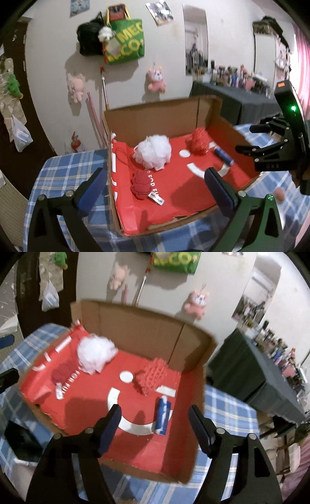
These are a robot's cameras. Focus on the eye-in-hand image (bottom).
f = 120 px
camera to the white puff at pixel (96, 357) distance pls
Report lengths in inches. 9.0
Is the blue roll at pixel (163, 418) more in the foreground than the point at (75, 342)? yes
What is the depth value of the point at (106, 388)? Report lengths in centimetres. 24.3
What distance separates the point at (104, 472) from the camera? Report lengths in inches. 5.4
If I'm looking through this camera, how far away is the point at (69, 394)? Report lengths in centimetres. 20.9
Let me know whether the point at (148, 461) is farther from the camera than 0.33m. no
